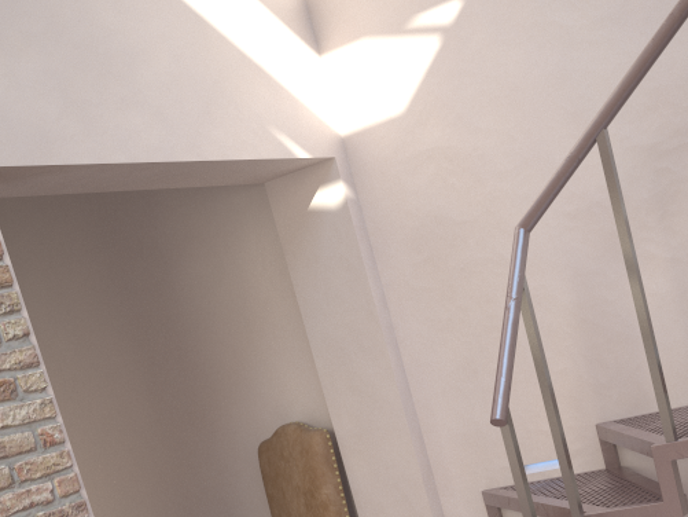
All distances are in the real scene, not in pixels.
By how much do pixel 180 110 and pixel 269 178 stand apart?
0.86 meters

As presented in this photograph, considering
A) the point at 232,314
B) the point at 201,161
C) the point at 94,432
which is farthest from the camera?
the point at 94,432

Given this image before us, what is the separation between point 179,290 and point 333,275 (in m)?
0.94

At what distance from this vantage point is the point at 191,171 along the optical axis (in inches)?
192

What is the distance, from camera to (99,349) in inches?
252

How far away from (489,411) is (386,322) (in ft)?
1.92

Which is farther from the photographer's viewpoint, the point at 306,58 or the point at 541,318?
the point at 306,58

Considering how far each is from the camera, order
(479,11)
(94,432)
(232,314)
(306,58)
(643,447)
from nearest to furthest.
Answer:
(643,447)
(479,11)
(306,58)
(232,314)
(94,432)

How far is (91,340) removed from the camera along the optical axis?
643 cm

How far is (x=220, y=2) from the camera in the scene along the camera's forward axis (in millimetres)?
5054

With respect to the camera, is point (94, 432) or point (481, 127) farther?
point (94, 432)

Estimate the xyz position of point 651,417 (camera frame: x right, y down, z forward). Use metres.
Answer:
(1.16, 0.57, 4.64)

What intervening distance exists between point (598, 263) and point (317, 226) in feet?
4.10

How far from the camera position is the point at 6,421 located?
3.69 meters

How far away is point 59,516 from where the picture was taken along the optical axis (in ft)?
12.2

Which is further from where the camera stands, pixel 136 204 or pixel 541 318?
pixel 136 204

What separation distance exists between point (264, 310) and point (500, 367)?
2.24m

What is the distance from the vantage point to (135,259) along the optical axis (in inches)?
244

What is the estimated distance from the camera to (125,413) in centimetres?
635

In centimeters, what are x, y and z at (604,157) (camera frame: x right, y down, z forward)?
(78, -30, 385)

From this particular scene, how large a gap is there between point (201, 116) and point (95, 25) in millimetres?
483

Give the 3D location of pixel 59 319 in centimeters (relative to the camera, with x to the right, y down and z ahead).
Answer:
(-141, 32, 653)

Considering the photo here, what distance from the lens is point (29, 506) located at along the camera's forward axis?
3664mm
